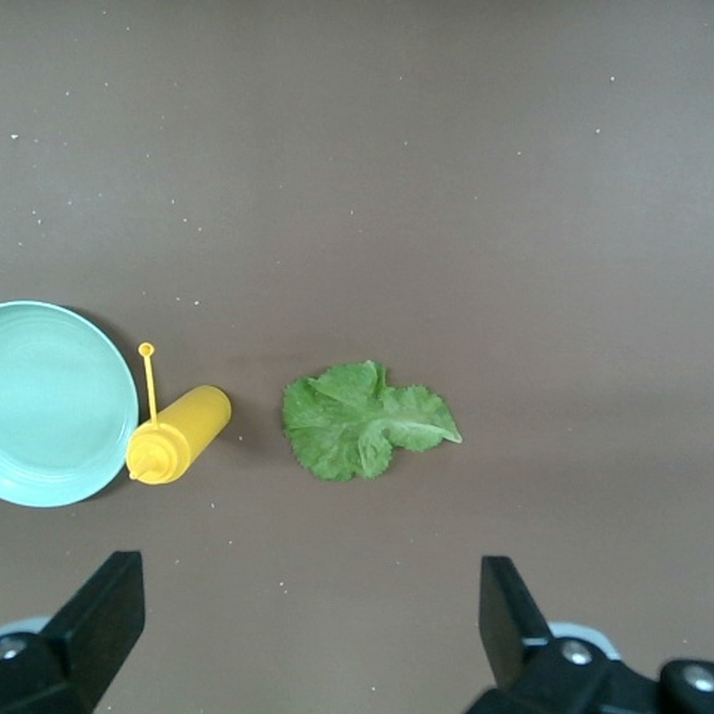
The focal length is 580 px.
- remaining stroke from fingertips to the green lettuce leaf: 38.3 centimeters.
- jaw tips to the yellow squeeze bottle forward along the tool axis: 25.5 centimeters.
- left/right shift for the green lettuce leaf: Right: 0.6 centimeters.
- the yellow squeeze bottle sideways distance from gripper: Left: 11.6 centimeters.
